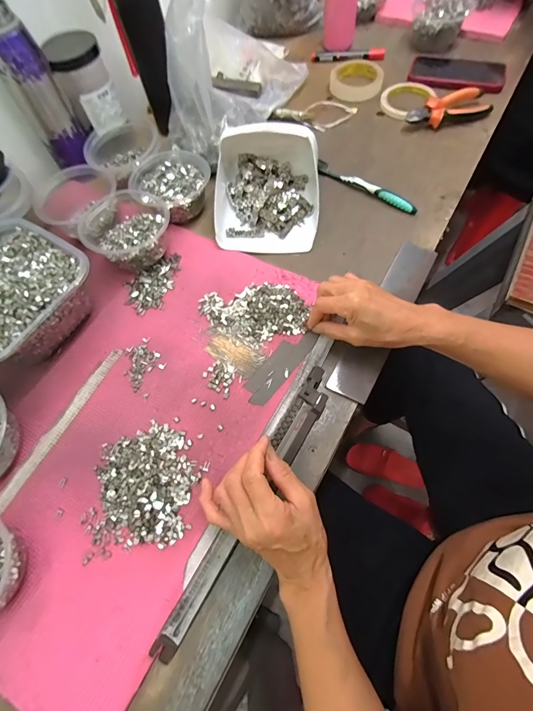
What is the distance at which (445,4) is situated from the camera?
27.33 inches

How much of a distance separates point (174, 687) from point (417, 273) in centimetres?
51.8

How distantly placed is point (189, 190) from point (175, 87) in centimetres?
15.9

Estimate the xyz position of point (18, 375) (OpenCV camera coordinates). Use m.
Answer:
(-0.308, 0.025, 0.429)

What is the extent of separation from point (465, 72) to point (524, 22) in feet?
0.563

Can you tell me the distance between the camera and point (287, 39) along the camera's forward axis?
0.738 meters

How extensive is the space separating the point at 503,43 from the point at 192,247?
29.48 inches

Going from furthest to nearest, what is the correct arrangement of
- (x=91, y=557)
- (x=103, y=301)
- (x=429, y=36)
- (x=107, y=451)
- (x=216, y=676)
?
(x=429, y=36), (x=103, y=301), (x=107, y=451), (x=91, y=557), (x=216, y=676)

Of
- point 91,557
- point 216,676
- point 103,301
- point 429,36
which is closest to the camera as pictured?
point 216,676

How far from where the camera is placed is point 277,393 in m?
0.406

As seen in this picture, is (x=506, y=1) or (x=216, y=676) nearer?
(x=216, y=676)

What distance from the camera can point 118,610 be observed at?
1.053 ft

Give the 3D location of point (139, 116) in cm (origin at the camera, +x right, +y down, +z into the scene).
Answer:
(-24.5, -46.2, 66.6)

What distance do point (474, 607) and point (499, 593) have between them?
0.078ft

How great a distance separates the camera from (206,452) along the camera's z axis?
1.252 ft

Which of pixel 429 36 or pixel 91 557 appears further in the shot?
pixel 429 36

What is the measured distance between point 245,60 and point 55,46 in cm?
33.4

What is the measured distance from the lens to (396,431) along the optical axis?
101.6 centimetres

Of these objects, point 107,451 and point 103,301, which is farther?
point 103,301

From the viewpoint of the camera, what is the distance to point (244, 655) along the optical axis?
906 mm

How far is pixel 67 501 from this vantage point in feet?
1.213

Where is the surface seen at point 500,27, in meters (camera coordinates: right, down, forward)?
(0.471, -0.659, 0.694)

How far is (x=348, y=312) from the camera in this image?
0.368m
